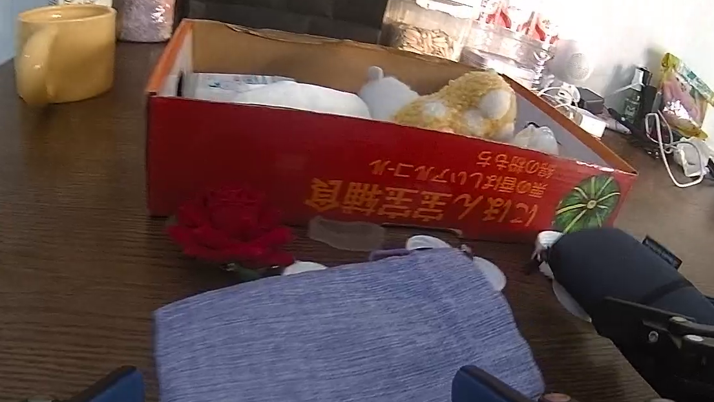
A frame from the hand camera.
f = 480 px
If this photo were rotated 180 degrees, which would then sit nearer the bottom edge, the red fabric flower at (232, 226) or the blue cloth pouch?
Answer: The red fabric flower
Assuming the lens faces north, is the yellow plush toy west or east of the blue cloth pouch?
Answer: East
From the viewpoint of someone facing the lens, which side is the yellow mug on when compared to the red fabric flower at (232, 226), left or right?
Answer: Right
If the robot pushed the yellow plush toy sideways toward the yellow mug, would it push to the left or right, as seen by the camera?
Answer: Left
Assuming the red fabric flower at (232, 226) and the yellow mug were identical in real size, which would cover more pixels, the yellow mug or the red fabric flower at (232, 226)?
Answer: The red fabric flower
